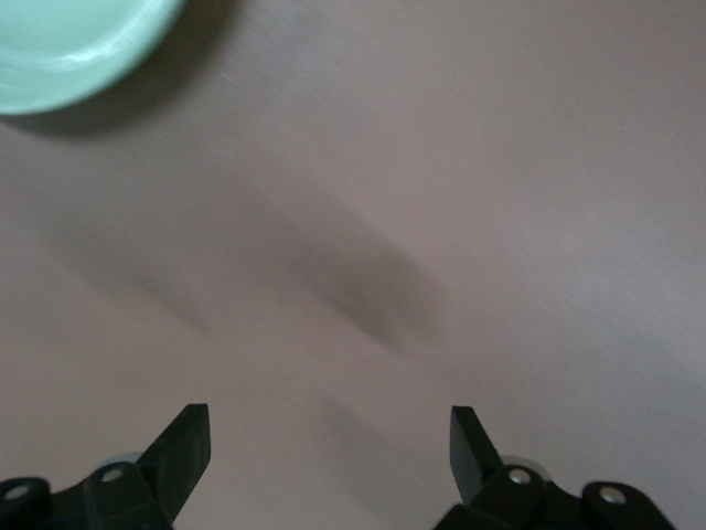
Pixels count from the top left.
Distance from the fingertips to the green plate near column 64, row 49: 20.7 centimeters.
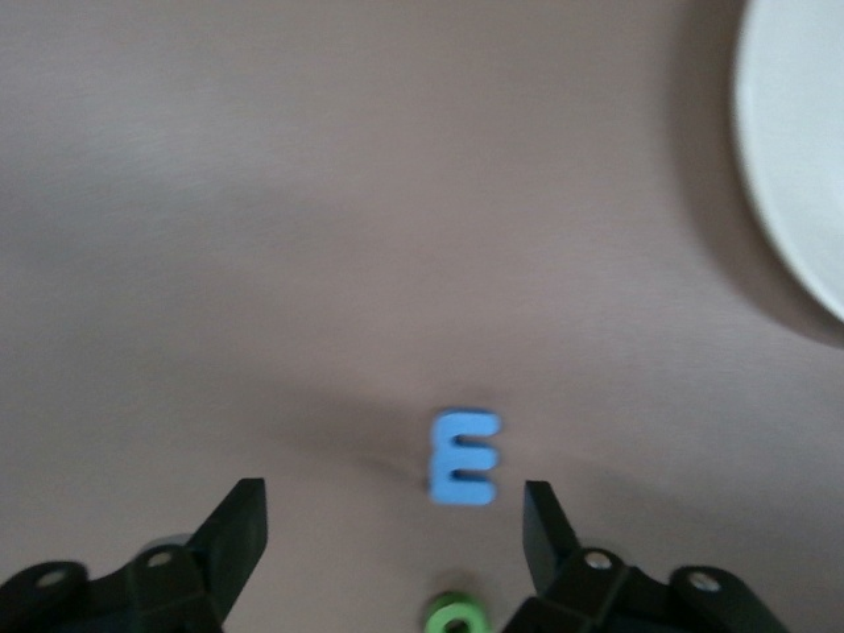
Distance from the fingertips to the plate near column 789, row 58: 20.2 centimeters.
